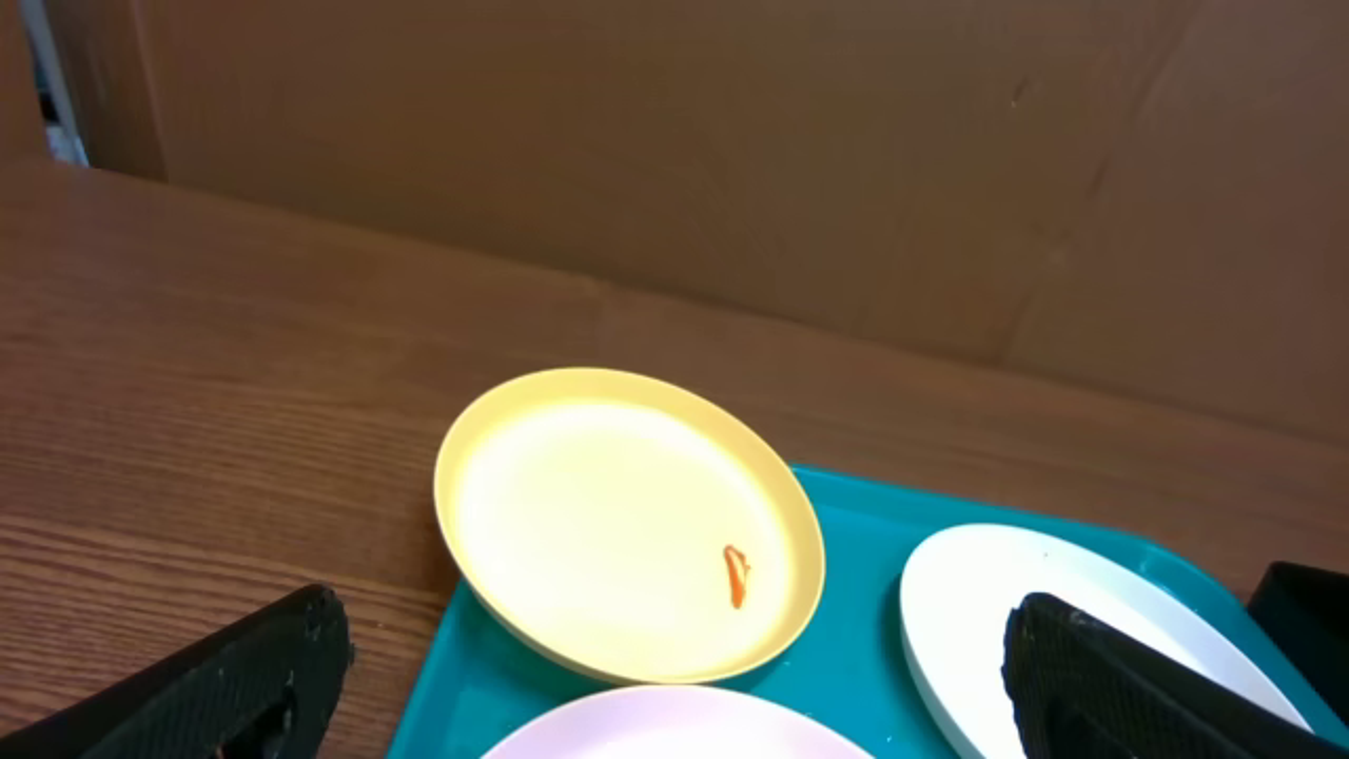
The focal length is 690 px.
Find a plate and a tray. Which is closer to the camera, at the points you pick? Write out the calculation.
Plate: pixel (629, 526), depth ≈ 33.5 cm
Tray: pixel (490, 684), depth ≈ 25.8 cm
Compare the depths: 25.8 < 33.5
Closer: tray
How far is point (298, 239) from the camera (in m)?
0.540
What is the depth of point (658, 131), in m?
0.547
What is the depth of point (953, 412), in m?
0.535
